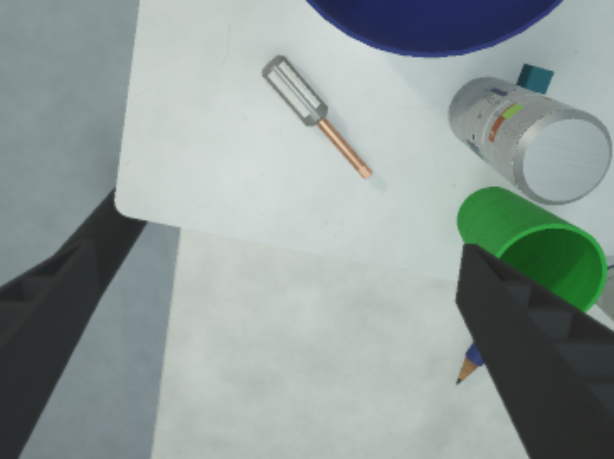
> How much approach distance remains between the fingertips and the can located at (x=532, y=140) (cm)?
14.7
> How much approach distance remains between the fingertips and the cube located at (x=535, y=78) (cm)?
26.4
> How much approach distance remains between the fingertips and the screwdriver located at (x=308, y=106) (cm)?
25.9
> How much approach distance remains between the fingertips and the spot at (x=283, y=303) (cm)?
27.7
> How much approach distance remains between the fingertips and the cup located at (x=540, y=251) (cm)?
23.7
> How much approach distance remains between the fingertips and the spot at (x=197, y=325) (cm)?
27.7
